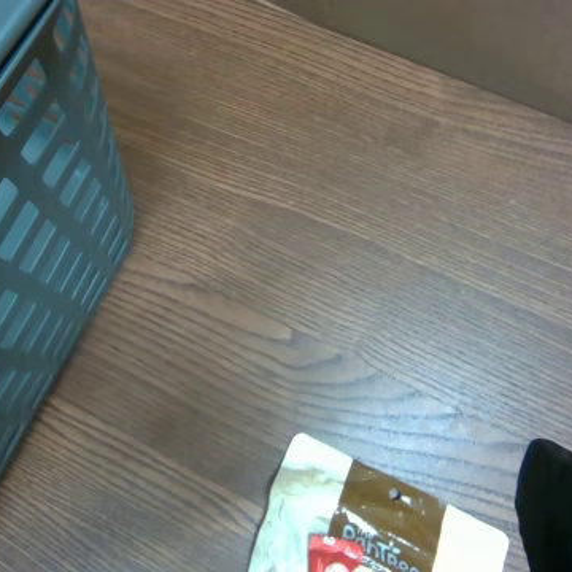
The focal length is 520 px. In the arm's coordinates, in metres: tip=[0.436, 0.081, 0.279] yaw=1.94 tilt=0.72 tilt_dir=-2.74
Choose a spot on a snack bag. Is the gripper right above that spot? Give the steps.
Snack bag: at (339, 501)
Where the gripper would land: (244, 439)
Error right in the image: about 0.065 m
Error up in the image: about -0.039 m
Image right, in the arm's axes = (cos(yaw), sin(yaw)) = (cos(1.94), sin(1.94)) = (-0.361, 0.933)
Image up, in the arm's axes = (-sin(yaw), cos(yaw)) = (-0.933, -0.361)
Move = error right * image right + error up * image up = 0.065 * (-0.361, 0.933) + (-0.039) * (-0.933, -0.361) = (0.013, 0.075) m
New position = tip + move = (0.436, 0.081) + (0.013, 0.075) = (0.449, 0.156) m
Distance to move = sqrt(0.013^2 + 0.075^2) = 0.076 m
Lined up (within 0.02 m)? 0.076 >= 0.02, so no
